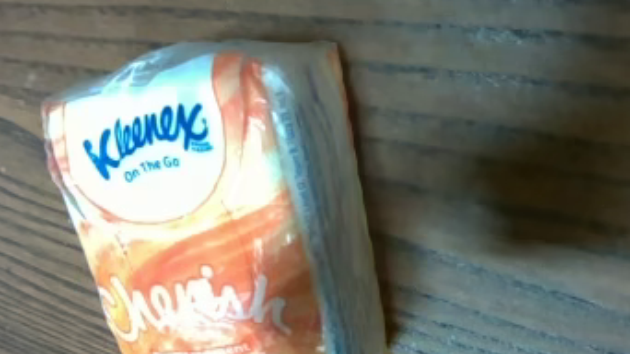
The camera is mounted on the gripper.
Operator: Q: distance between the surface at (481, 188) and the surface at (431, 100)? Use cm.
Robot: 1.9
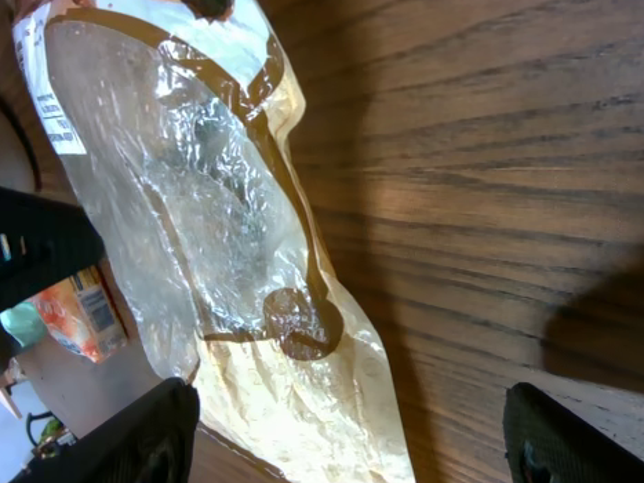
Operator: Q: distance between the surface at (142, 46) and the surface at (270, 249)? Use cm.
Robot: 4.9
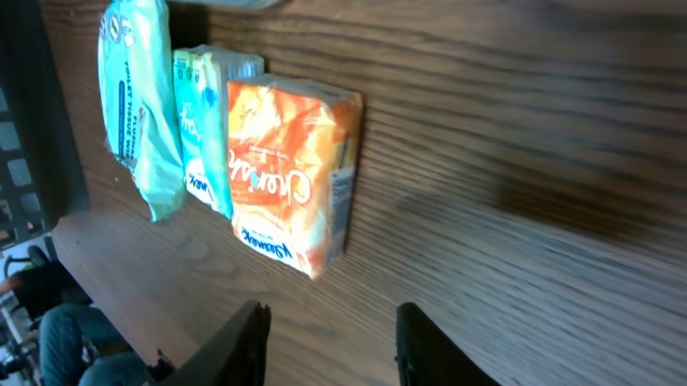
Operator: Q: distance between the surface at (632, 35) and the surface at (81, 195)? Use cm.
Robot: 48.2
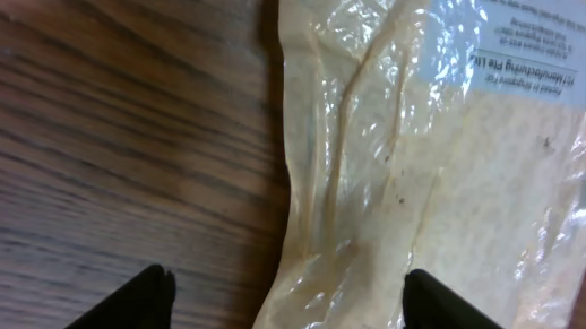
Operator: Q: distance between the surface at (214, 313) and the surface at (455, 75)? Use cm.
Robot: 11.6
